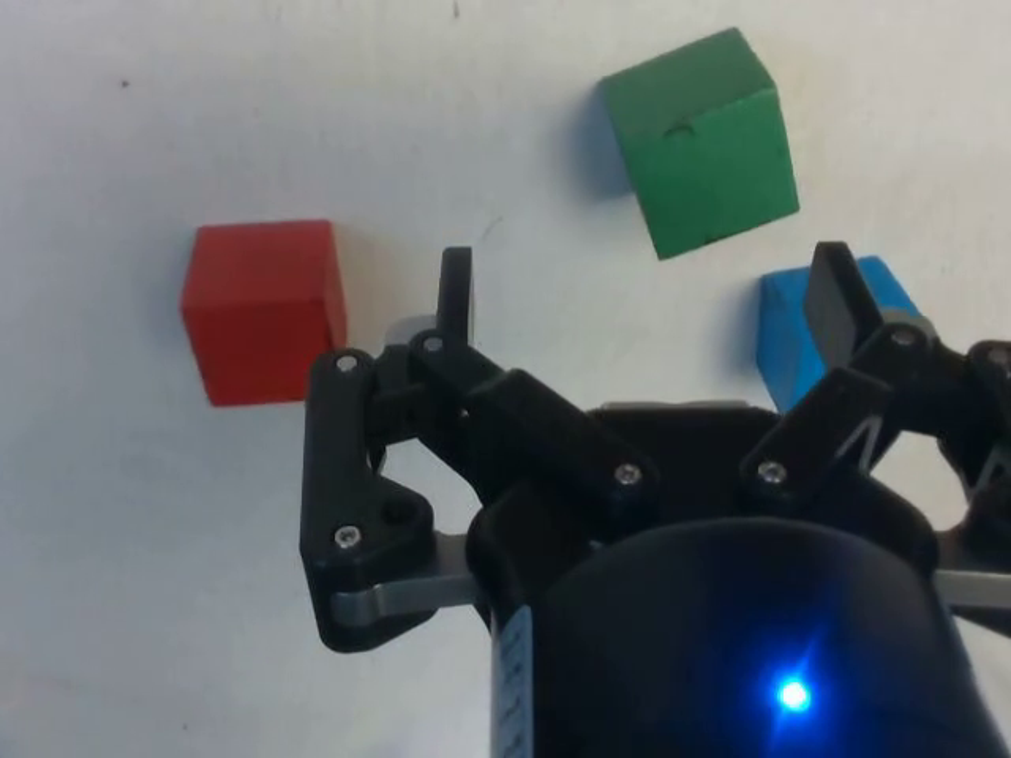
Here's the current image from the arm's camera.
Query: Can I get the width of the green block @ [699, 142]? Use mm. Format: JSON
Result: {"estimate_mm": 51}
Query: Could you estimate how far the green block @ [699, 142] is from the camera? Use mm. Format: JSON
Result: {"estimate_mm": 308}
